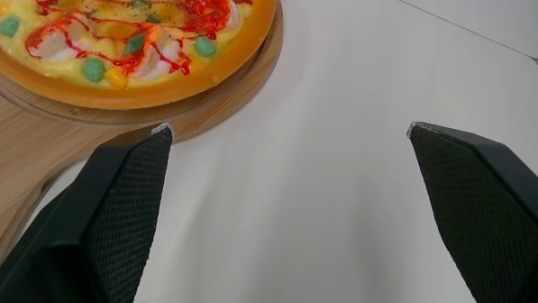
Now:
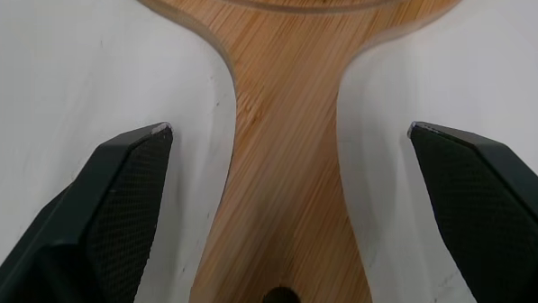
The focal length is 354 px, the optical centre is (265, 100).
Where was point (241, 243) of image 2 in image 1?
out of view
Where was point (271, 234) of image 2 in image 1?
out of view
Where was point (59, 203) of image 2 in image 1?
on the gripper
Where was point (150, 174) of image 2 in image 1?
on the gripper
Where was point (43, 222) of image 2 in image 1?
on the gripper
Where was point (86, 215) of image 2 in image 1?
on the gripper
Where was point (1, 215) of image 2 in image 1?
out of view
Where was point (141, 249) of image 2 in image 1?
on the gripper
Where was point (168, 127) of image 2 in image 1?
on the gripper
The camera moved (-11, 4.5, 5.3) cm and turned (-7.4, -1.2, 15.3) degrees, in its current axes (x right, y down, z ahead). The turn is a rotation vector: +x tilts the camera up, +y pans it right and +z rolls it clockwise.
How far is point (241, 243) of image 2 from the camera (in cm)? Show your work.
In image 1: out of view, so can't triangulate
Depth ≈ 8.8 cm
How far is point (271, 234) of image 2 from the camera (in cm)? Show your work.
In image 1: out of view, so can't triangulate
Depth ≈ 9.0 cm
